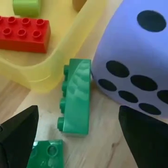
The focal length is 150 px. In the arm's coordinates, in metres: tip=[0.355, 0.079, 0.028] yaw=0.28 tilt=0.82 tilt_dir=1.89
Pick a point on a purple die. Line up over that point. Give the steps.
Purple die: pixel (159, 56)
Where the gripper would land: (81, 114)
Error right in the image ≈ 0.040 m
Error up in the image ≈ 0.017 m
Image right, in the arm's axes = (cos(yaw), sin(yaw)) = (cos(0.28), sin(0.28)) = (0.961, 0.276)
Image up, in the arm's axes = (-sin(yaw), cos(yaw)) = (-0.276, 0.961)
Move = error right × image right + error up × image up = 0.040 × (0.961, 0.276) + 0.017 × (-0.276, 0.961) = (0.034, 0.027) m
New position = tip + move = (0.355, 0.079) + (0.034, 0.027) = (0.389, 0.106) m
Length of the move = √(0.034² + 0.027²) = 0.043 m
Lined up before moving (within 0.02 m)? 0.043 ≥ 0.02, so no
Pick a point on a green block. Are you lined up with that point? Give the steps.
Green block: pixel (75, 100)
Where the gripper would land: (81, 114)
Error right in the image ≈ -0.004 m
Error up in the image ≈ 0.011 m
Image right, in the arm's axes = (cos(yaw), sin(yaw)) = (cos(0.28), sin(0.28)) = (0.961, 0.276)
Image up, in the arm's axes = (-sin(yaw), cos(yaw)) = (-0.276, 0.961)
Move = error right × image right + error up × image up = -0.004 × (0.961, 0.276) + 0.011 × (-0.276, 0.961) = (-0.007, 0.009) m
New position = tip + move = (0.355, 0.079) + (-0.007, 0.009) = (0.348, 0.088) m
Length of the move = √((-0.007)² + 0.009²) = 0.011 m
Lined up (within 0.02 m)? 0.011 < 0.02, so yes
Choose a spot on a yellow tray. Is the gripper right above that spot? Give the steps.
Yellow tray: pixel (33, 74)
Where the gripper would land: (81, 114)
Error right in the image ≈ -0.033 m
Error up in the image ≈ 0.021 m
Image right, in the arm's axes = (cos(yaw), sin(yaw)) = (cos(0.28), sin(0.28)) = (0.961, 0.276)
Image up, in the arm's axes = (-sin(yaw), cos(yaw)) = (-0.276, 0.961)
Move = error right × image right + error up × image up = -0.033 × (0.961, 0.276) + 0.021 × (-0.276, 0.961) = (-0.038, 0.011) m
New position = tip + move = (0.355, 0.079) + (-0.038, 0.011) = (0.317, 0.090) m
Length of the move = √((-0.038)² + 0.011²) = 0.040 m
Lined up (within 0.02 m)? 0.040 ≥ 0.02, so no
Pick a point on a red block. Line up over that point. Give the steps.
Red block: pixel (18, 33)
Where the gripper would land: (81, 114)
Error right in the image ≈ -0.062 m
Error up in the image ≈ 0.088 m
Image right, in the arm's axes = (cos(yaw), sin(yaw)) = (cos(0.28), sin(0.28)) = (0.961, 0.276)
Image up, in the arm's axes = (-sin(yaw), cos(yaw)) = (-0.276, 0.961)
Move = error right × image right + error up × image up = -0.062 × (0.961, 0.276) + 0.088 × (-0.276, 0.961) = (-0.084, 0.067) m
New position = tip + move = (0.355, 0.079) + (-0.084, 0.067) = (0.271, 0.146) m
Length of the move = √((-0.084)² + 0.067²) = 0.107 m
Lined up before moving (within 0.02 m)? 0.107 ≥ 0.02, so no
